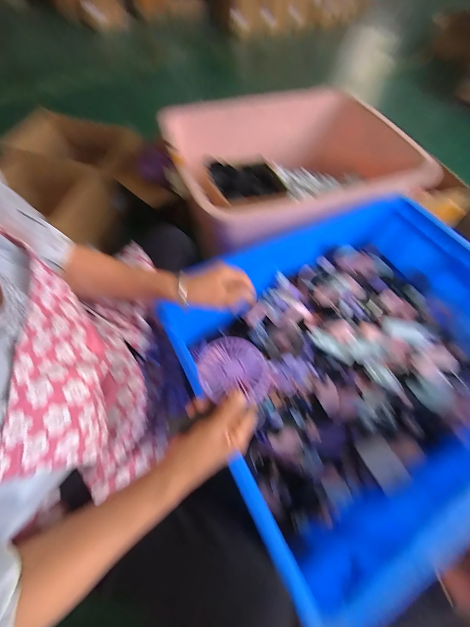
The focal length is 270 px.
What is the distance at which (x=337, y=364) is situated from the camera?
618 millimetres

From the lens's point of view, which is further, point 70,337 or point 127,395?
point 127,395

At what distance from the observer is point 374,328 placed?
0.656m

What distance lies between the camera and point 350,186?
89.9 cm

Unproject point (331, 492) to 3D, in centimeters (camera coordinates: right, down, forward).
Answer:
(20.5, 37.8, 56.7)

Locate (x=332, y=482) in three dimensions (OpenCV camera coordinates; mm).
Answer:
(209, 360, 573)

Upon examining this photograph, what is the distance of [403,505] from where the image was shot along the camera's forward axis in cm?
50.2

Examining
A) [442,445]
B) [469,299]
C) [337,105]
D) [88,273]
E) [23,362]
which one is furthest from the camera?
[337,105]

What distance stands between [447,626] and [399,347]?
451 millimetres

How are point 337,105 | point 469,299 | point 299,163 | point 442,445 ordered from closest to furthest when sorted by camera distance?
1. point 442,445
2. point 469,299
3. point 337,105
4. point 299,163

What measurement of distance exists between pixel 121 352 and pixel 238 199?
487mm

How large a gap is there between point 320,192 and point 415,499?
33.08 inches

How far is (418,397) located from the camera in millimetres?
577

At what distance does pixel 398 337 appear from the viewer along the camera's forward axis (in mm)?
634

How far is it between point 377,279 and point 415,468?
433 mm

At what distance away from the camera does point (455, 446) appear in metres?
0.530

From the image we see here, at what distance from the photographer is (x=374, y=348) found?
2.099ft

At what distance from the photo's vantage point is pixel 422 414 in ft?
1.847

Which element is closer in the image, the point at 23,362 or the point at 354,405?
the point at 23,362

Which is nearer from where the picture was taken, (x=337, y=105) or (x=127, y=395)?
(x=127, y=395)

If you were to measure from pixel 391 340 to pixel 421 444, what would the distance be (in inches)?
8.72

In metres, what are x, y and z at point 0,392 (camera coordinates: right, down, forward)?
(-0.170, 0.058, 0.195)

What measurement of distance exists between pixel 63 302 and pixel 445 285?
2.716 feet
